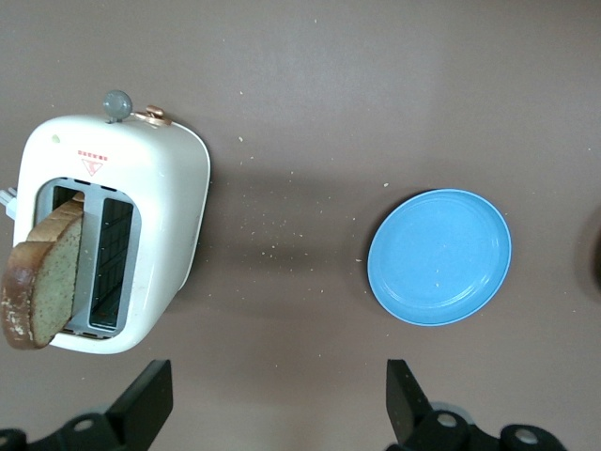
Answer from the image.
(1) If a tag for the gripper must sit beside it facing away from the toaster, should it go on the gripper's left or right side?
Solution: right
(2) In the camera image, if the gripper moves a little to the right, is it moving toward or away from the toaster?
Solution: away from
